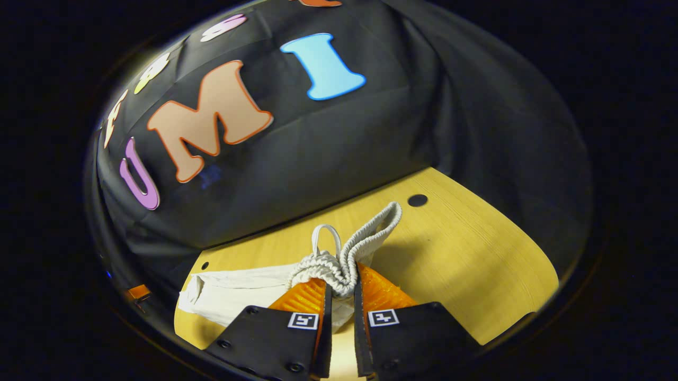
Out of the surface at [395, 265] and the surface at [297, 88], the one further from the camera is the surface at [297, 88].
The camera's distance to the surface at [353, 112] comes out to 42.6 centimeters.
The straight-line distance between the surface at [395, 265] and the surface at [291, 133] is 44.7 centimeters.
The 3D distance between the surface at [297, 88] and the surface at [353, 112] comes to 17.5 centimeters.
Of the pair the surface at [403, 131] and the surface at [363, 93], the one farther out is the surface at [403, 131].
Taking depth into account, the surface at [403, 131] and the surface at [363, 93] are 18.9 centimeters apart.
